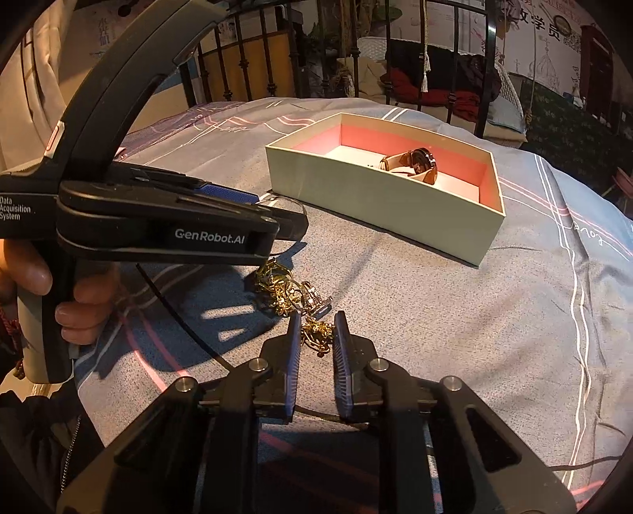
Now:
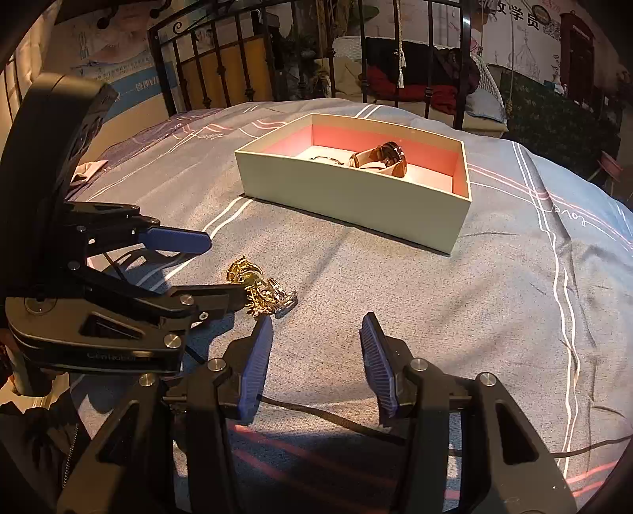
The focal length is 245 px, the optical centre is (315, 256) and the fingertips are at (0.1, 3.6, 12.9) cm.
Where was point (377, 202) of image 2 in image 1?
[411, 209]
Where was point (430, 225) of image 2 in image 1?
[461, 236]
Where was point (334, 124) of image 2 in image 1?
[364, 125]
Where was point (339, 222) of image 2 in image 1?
[371, 227]
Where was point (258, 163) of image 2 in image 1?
[289, 159]
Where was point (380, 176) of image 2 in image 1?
[412, 182]
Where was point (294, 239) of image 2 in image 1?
[326, 241]
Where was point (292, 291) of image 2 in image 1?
[326, 297]
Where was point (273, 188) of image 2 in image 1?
[304, 187]
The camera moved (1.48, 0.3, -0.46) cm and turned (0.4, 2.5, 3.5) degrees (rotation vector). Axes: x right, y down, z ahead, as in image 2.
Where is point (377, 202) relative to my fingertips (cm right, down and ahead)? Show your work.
In image 1: (411, 209)
Lens distortion: too large to triangulate
Depth ≈ 16.7 cm
Right of the camera ≈ 4.4 cm
Down from the camera ≈ -3.8 cm
Offset = (right, down, depth) − fingertips = (4.4, -3.8, 16.7) − (0.1, 3.6, 12.9) = (4.3, -7.4, 3.8) cm
Is that point where the fingertips would close? no
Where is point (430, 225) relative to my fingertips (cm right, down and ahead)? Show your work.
In image 1: (461, 236)
Lens distortion: too large to triangulate
Depth ≈ 15.7 cm
Right of the camera ≈ 8.1 cm
Down from the camera ≈ -2.1 cm
Offset = (right, down, depth) − fingertips = (8.1, -2.1, 15.7) − (0.1, 3.6, 12.9) = (8.0, -5.7, 2.8) cm
Is that point where the fingertips would close? no
